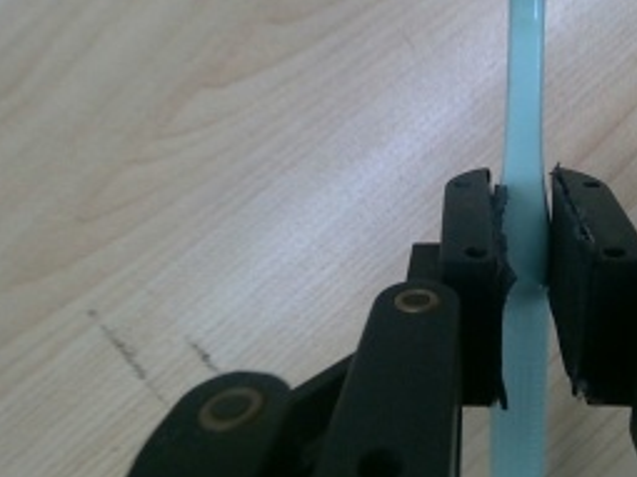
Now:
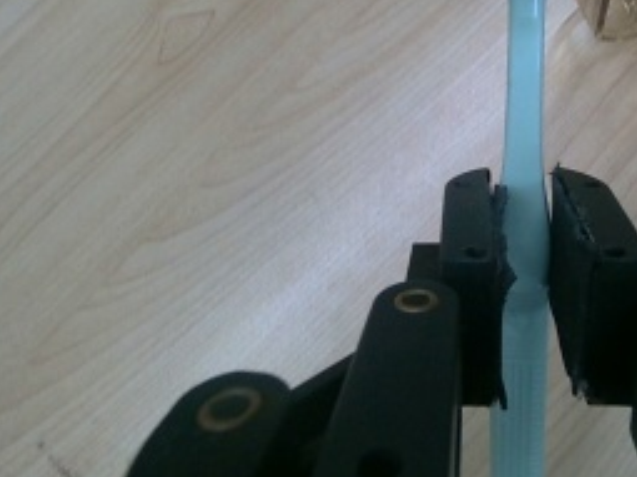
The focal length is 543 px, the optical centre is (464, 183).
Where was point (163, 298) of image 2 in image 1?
[225, 157]
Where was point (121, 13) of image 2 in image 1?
out of view
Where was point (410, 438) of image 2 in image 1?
on the gripper
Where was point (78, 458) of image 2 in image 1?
[133, 331]
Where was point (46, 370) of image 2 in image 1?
[94, 231]
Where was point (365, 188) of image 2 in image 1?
[477, 34]
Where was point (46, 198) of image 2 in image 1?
[86, 28]
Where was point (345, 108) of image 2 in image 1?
out of view
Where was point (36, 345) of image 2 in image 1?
[81, 202]
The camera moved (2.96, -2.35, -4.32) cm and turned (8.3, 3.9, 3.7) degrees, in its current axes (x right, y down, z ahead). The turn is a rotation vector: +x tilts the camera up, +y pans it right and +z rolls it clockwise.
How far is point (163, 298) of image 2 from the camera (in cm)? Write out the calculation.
In image 1: (225, 157)
Lens distortion: small
Without the rotation = (225, 157) rotated by (-8.3, -3.9, -3.7) degrees = (179, 254)
Disparity in y = 254 - 298 = -44 px
Pixels from centre = 254 - 183 = 71 px
Depth = (focal length * move down - pixels from centre * move ahead) / disparity = (543 * (-2.35) - 71 * (-4.32)) / (-44) = (-1276.05 - (-306.72)) / (-44) = -969.33 / (-44) = 22.0 cm
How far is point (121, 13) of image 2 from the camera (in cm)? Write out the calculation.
In image 1: out of view, so can't triangulate
Depth by eye ~ 22.8 cm
